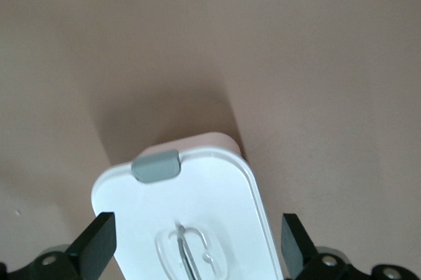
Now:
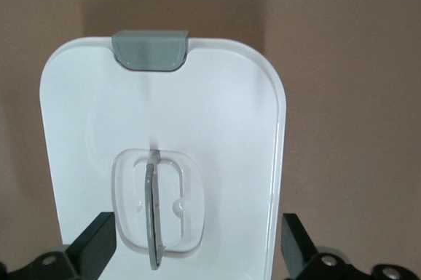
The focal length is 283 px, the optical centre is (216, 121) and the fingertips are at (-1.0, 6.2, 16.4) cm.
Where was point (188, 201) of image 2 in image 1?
[212, 251]
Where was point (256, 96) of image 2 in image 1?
[232, 178]
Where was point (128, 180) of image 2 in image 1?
[168, 248]
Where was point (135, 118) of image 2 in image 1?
[160, 210]
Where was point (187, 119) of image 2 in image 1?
[193, 202]
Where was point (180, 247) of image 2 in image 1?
out of view
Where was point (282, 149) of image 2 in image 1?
[260, 203]
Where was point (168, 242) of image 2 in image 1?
out of view
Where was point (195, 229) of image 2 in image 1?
[222, 267]
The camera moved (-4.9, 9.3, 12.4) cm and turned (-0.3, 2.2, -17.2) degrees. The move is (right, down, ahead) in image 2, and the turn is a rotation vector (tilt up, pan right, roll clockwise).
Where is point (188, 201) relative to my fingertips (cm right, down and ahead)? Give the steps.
Match in image 1: (212, 251)
Lens distortion: small
With the camera's turn undone = (212, 251) rotated by (0.3, -2.2, 17.2) degrees = (163, 241)
Disparity in y = 241 − 201 = 40 px
Pixels from centre = 241 − 121 = 120 px
Depth = (focal length × move down − pixels from centre × move ahead) ÷ disparity = (283 × 9.3 − 120 × 12.4) ÷ 40 = (2631.9 − 1488) ÷ 40 = 1143.9 ÷ 40 = 28.6 cm
Right of the camera = (x − centre x) × depth ÷ focal length = (188 − 216) × 28.6 ÷ 283 = -2.8 cm
Down from the camera = (y − centre y) × depth ÷ focal length = (201 − 121) × 28.6 ÷ 283 = 8.1 cm
Offset = (right, down, depth) − fingertips = (-2.8, 8.1, 28.6) − (-1.0, 6.2, 16.4) = (-1.8, 1.9, 12.2) cm
Between the fingers? no
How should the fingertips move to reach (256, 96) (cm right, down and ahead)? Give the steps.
Match in image 1: (232, 178)
Lens distortion: small
With the camera's turn undone = (232, 178) rotated by (0.3, -2.2, 17.2) degrees = (204, 177)
Disparity in y = 177 − 96 = 81 px
Pixels from centre = 177 − 121 = 56 px
Depth = (focal length × move down − pixels from centre × move ahead) ÷ disparity = (283 × 9.3 − 56 × 12.4) ÷ 81 = (2631.9 − 694.4) ÷ 81 = 1937.5 ÷ 81 = 23.9 cm
Right of the camera = (x − centre x) × depth ÷ focal length = (256 − 216) × 23.9 ÷ 283 = 3.4 cm
Down from the camera = (y − centre y) × depth ÷ focal length = (96 − 121) × 23.9 ÷ 283 = -2.1 cm
Offset = (right, down, depth) − fingertips = (3.4, -2.1, 23.9) − (-1.0, 6.2, 16.4) = (4.4, -8.3, 7.5) cm
Between the fingers? no
